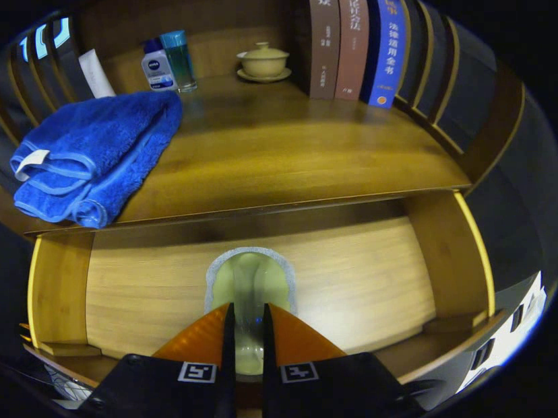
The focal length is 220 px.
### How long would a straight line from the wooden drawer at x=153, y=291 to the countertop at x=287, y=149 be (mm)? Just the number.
235

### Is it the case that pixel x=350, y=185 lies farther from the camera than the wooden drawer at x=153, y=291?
Nope.

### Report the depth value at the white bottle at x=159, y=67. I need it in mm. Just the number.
245

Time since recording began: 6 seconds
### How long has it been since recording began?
6 seconds

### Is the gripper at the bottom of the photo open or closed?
The gripper looks closed, or very nearly so.

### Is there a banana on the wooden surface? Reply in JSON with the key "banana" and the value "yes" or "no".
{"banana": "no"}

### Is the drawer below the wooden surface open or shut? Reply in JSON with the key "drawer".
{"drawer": "open"}

